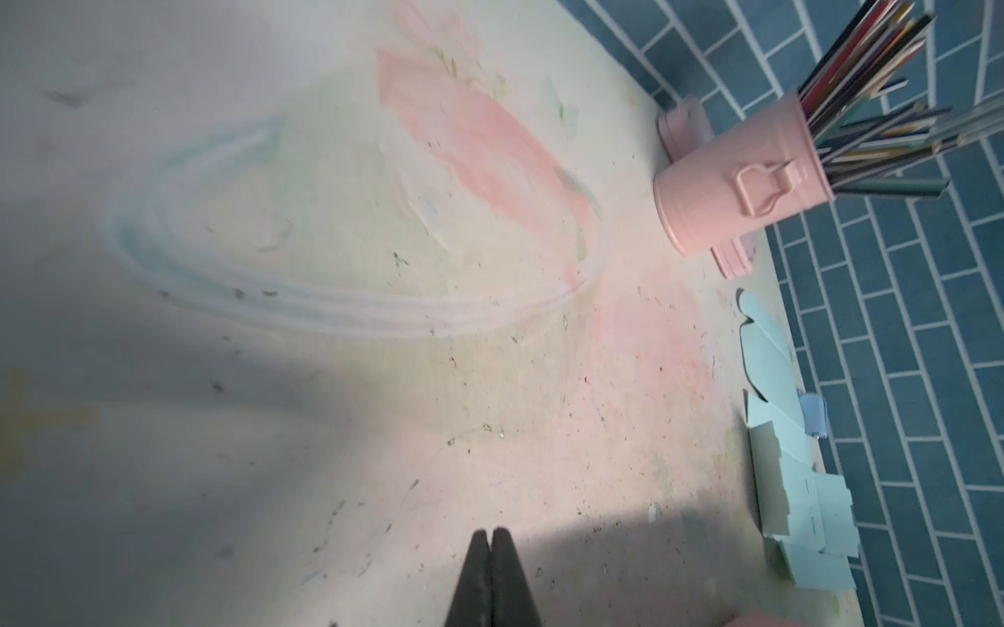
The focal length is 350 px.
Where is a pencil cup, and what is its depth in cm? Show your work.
Pixel: (751, 177)
Edge pixels: (720, 136), (757, 228)
Size in pixels = √((757 - 720)² + (228 - 136)²) = 99 px
Real size ≈ 8.5 cm
Depth = focal length · real size / size in pixels = 350 · 8.5 / 99 = 30.1 cm
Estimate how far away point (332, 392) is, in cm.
13.2
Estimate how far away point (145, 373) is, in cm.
10.2
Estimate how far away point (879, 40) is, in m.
0.22
